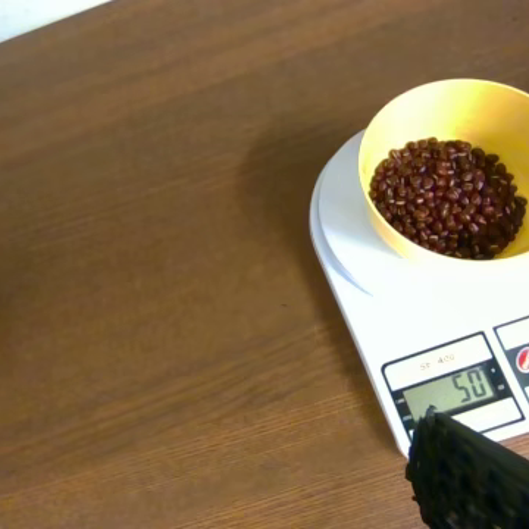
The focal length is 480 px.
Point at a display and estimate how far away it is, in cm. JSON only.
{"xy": [463, 388], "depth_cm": 29.0}
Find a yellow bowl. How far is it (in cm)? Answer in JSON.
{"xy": [476, 110], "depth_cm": 29.6}
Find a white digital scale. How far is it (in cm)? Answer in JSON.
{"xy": [498, 344], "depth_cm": 29.3}
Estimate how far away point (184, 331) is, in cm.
35.3
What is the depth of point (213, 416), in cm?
32.8
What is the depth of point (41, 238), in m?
0.403
